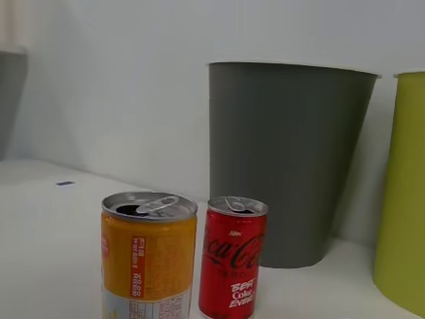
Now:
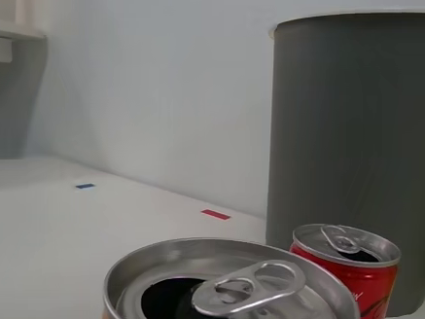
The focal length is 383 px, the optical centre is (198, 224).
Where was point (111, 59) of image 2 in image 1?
[85, 75]
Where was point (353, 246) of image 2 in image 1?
[242, 207]
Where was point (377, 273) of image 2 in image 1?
[253, 220]
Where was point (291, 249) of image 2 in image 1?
[207, 210]
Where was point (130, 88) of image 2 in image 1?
[103, 100]
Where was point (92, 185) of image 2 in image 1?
[71, 182]
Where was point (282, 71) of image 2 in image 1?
[213, 95]
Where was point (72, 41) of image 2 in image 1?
[50, 57]
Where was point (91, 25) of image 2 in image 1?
[68, 45]
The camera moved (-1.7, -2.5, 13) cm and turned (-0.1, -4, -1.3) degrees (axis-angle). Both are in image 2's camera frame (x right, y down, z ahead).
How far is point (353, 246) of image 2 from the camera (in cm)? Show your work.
In image 1: (242, 207)
Lens distortion: small
Without the rotation = (242, 207) rotated by (0.1, 4, 1.3) degrees = (270, 207)
Disparity in x = 270 − 353 = -83 px
Pixels from centre = 270 − 198 = 72 px
Depth = (focal length × move right − pixels from centre × move ahead) / disparity = (383 × (-1.7) − 72 × 13) / (-83) = (-651.1 − 936) / (-83) = -1587.1 / (-83) = 19.1 cm
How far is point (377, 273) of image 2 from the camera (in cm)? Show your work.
In image 1: (253, 220)
Lens distortion: small
Without the rotation = (253, 220) rotated by (0.1, 4, 1.3) degrees = (281, 221)
Disparity in x = 281 − 377 = -96 px
Pixels from centre = 281 − 198 = 83 px
Depth = (focal length × move right − pixels from centre × move ahead) / disparity = (383 × (-1.7) − 83 × 13) / (-96) = (-651.1 − 1079) / (-96) = -1730.1 / (-96) = 18.0 cm
